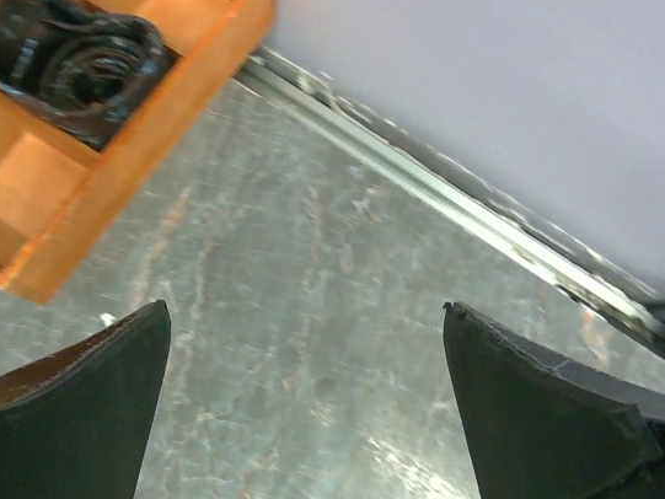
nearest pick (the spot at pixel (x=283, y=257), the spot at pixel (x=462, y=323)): The spot at pixel (x=462, y=323).
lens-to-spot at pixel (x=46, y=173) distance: 12.0 inches.
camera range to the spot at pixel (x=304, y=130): 13.3 inches.
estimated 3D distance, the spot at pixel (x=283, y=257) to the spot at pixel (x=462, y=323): 7.4 inches.
